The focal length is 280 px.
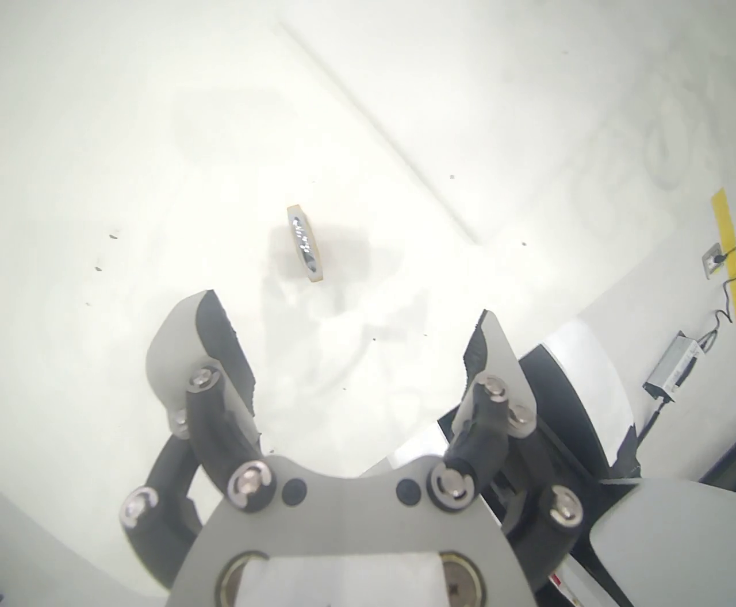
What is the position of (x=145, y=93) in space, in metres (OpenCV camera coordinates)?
(-0.131, -0.130, 0.158)

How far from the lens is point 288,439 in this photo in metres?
0.22

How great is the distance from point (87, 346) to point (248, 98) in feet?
0.66

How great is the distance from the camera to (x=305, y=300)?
0.648 ft

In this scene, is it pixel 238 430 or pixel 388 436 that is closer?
pixel 238 430

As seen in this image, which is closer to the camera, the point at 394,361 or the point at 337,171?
the point at 337,171

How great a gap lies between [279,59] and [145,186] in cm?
11.6

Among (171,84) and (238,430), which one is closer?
(238,430)

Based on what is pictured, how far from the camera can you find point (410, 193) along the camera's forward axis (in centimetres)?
19.1

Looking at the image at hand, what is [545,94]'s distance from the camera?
7.40 inches

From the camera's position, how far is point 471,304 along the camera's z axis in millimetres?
218

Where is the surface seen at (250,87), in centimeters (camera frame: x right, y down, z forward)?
(-6.7, -13.5, 16.5)

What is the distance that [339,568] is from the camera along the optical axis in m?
0.05

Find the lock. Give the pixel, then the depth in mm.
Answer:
(305, 244), 134 mm

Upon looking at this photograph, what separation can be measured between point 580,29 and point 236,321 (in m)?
0.34

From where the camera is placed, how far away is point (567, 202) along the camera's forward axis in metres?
0.21

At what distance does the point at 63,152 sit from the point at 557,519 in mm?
293

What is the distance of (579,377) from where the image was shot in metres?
0.59
